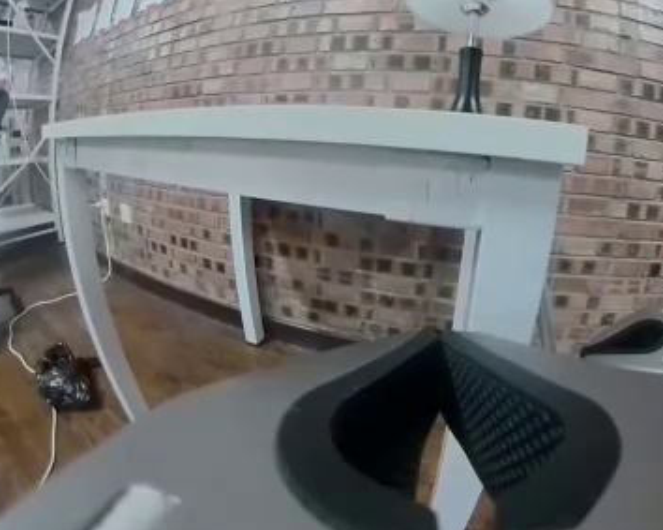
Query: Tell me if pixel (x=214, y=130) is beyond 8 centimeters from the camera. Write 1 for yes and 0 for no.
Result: 1
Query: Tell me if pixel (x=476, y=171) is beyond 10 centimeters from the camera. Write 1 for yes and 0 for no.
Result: 1
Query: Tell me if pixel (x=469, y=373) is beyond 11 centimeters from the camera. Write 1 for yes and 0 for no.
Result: 0
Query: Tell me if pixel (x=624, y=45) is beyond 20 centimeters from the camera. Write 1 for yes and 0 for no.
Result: 1
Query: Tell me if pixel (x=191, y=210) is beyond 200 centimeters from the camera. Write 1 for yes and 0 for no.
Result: 0
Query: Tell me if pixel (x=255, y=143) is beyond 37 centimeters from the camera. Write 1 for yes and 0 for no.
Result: 0
